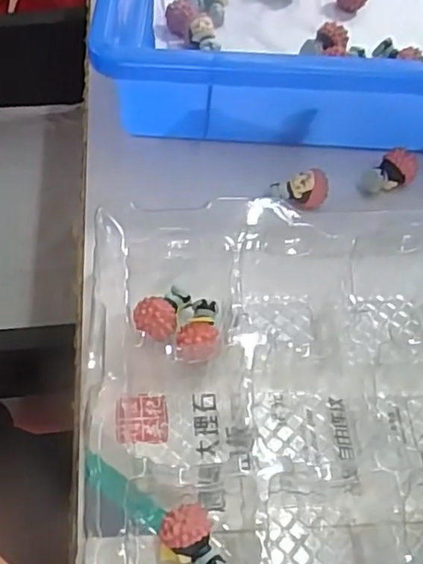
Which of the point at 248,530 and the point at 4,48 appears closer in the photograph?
the point at 248,530

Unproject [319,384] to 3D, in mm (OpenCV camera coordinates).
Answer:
(49, 47, 267)

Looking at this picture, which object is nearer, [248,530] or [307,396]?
[248,530]

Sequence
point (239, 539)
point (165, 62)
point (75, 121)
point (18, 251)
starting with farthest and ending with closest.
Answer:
point (75, 121)
point (18, 251)
point (165, 62)
point (239, 539)

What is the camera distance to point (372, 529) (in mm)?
234

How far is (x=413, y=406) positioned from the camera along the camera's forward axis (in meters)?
0.27

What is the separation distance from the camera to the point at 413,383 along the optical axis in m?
0.27

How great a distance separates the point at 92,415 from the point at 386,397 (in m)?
0.13

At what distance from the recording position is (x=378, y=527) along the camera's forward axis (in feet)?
0.77

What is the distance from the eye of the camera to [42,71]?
27.49 inches

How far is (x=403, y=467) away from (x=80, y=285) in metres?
0.17

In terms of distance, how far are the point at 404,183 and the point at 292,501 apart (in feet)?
0.61

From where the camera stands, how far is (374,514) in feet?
0.78

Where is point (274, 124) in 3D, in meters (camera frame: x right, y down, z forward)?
(0.034, -0.085, 0.337)

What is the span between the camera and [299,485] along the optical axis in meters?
0.24

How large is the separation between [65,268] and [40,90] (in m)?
0.24

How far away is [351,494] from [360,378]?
0.175ft

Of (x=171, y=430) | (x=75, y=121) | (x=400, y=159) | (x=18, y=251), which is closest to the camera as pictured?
(x=171, y=430)

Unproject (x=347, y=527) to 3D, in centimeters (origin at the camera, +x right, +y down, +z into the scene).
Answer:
(5.5, 9.9, 23.3)

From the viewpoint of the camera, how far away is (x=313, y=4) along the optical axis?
0.42m

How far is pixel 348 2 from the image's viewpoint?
0.42 meters

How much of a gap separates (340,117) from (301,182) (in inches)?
1.73
